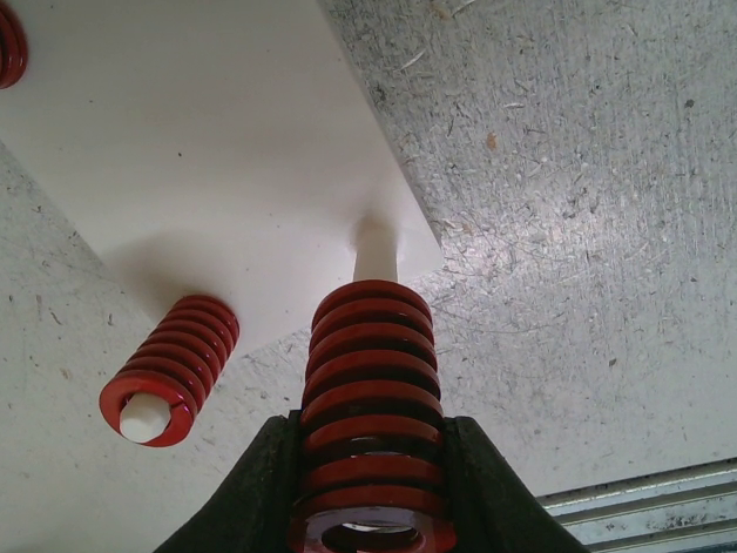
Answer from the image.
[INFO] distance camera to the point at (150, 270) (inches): 7.0
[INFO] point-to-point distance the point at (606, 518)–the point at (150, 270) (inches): 10.5
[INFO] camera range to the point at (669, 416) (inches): 8.6
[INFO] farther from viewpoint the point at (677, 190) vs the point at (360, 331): point at (677, 190)
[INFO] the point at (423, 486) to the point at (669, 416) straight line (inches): 7.9
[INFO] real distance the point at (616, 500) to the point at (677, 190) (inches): 6.7
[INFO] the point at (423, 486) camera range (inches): 3.0
